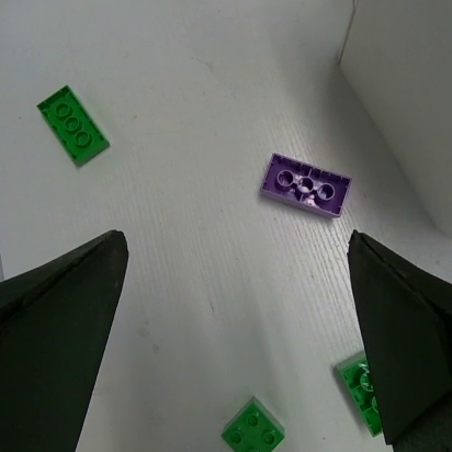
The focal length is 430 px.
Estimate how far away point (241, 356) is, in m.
0.322
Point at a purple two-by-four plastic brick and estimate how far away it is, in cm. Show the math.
Pixel: (309, 188)
Opposite edges: (267, 173), (344, 199)
Apparent span = sqrt((344 - 267)^2 + (199 - 173)^2) = 81 px
Real span: about 6.3 cm
Depth = focal length * real span / apparent span = 430 * 6.3 / 81 = 33.4 cm
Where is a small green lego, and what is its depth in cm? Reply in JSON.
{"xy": [252, 430], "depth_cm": 29.6}
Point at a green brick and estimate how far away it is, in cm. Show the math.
Pixel: (75, 128)
Opposite edges: (57, 136), (88, 115)
Apparent span = sqrt((88 - 57)^2 + (136 - 115)^2) = 37 px
Real span: about 3.1 cm
Depth = focal length * real span / apparent span = 430 * 3.1 / 37 = 36.0 cm
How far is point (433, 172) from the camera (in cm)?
30.6
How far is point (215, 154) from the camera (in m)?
0.357
